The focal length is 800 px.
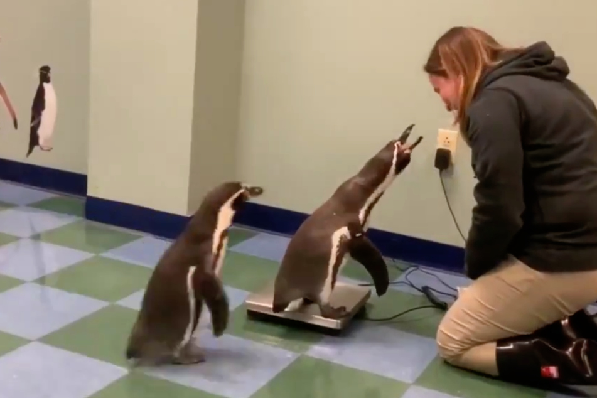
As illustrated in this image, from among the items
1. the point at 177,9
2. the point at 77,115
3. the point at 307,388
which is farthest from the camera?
the point at 77,115

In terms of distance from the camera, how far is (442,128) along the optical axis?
2.89 m

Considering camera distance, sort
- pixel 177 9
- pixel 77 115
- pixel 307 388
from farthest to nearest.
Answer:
pixel 77 115
pixel 177 9
pixel 307 388

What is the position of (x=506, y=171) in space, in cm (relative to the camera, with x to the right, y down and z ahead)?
(51, -7, 195)

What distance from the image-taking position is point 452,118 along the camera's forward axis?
113 inches

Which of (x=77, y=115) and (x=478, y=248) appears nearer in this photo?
(x=478, y=248)

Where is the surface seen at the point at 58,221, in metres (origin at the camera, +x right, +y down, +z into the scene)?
(-0.96, 0.09, 3.19)

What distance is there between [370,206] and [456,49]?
53 centimetres

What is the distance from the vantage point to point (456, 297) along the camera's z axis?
2.69m

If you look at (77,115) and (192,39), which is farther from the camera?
(77,115)

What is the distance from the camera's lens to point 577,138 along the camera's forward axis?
6.61 feet

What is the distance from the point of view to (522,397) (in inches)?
81.3

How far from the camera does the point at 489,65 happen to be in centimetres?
208

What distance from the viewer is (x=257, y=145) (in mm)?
3234

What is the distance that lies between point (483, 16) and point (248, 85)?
3.16ft

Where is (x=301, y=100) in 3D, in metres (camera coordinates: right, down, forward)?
(0.01, -0.38, 3.12)

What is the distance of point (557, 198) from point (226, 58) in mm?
1531

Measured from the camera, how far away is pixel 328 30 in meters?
3.02

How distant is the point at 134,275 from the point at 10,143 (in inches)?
50.9

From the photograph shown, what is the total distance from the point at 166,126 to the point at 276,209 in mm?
566

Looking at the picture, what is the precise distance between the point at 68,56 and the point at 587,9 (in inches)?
82.3

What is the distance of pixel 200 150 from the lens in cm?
307

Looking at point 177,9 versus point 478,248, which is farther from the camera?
point 177,9
